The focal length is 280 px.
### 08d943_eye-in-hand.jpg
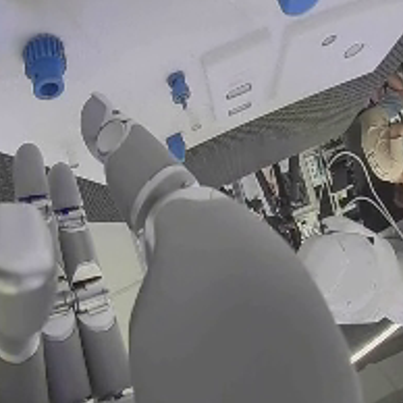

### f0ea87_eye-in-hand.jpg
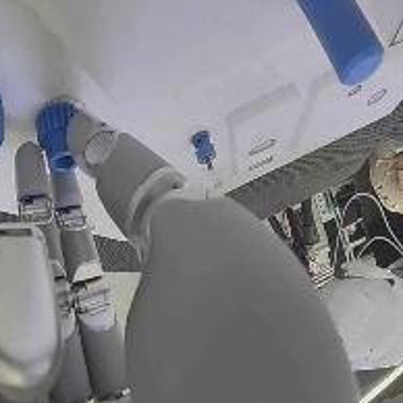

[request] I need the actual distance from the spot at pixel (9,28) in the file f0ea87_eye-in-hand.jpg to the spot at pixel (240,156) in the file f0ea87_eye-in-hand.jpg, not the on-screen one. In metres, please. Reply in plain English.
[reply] The 3D distance between the spot at pixel (9,28) in the file f0ea87_eye-in-hand.jpg and the spot at pixel (240,156) in the file f0ea87_eye-in-hand.jpg comes to 0.201 m.
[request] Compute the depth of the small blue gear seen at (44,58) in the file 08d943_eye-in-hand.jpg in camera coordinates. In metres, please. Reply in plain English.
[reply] The small blue gear seen at (44,58) in the file 08d943_eye-in-hand.jpg sits 0.118 m from the camera.
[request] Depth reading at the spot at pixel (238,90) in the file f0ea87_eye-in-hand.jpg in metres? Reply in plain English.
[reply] Along the camera's viewing axis, the spot at pixel (238,90) in the file f0ea87_eye-in-hand.jpg is 0.172 m out.
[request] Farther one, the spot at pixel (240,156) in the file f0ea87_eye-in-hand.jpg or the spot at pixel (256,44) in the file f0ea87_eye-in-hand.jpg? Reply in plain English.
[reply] Between the spot at pixel (240,156) in the file f0ea87_eye-in-hand.jpg and the spot at pixel (256,44) in the file f0ea87_eye-in-hand.jpg, the greater distance from the camera belongs to the spot at pixel (240,156) in the file f0ea87_eye-in-hand.jpg.
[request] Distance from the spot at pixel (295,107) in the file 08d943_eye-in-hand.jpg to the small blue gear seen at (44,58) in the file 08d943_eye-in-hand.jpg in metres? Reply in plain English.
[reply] The vector from the small blue gear seen at (44,58) in the file 08d943_eye-in-hand.jpg to the spot at pixel (295,107) in the file 08d943_eye-in-hand.jpg has a length of 0.343 m.
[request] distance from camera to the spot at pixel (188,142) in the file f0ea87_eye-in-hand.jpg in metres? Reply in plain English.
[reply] The spot at pixel (188,142) in the file f0ea87_eye-in-hand.jpg has a depth from the camera of 0.202 m.
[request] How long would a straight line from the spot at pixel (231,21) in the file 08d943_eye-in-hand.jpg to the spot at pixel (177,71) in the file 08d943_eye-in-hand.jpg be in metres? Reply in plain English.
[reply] The vector from the spot at pixel (231,21) in the file 08d943_eye-in-hand.jpg to the spot at pixel (177,71) in the file 08d943_eye-in-hand.jpg has a length of 0.052 m.
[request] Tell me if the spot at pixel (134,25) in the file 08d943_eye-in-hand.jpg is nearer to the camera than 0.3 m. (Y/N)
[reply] Y
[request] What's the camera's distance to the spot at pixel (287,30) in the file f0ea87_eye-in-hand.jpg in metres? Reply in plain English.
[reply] The picture puts the spot at pixel (287,30) in the file f0ea87_eye-in-hand.jpg at a depth of 0.117 m.
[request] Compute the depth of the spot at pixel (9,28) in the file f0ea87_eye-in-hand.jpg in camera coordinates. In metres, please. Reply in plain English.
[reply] Relative to the camera, the spot at pixel (9,28) in the file f0ea87_eye-in-hand.jpg sits at a depth of 0.072 m.
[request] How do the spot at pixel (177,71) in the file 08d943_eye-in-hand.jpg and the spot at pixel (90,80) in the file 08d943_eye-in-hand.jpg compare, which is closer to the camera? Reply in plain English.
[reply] Between the spot at pixel (90,80) in the file 08d943_eye-in-hand.jpg and the spot at pixel (177,71) in the file 08d943_eye-in-hand.jpg, the nearer to the camera turns out to be the spot at pixel (90,80) in the file 08d943_eye-in-hand.jpg.
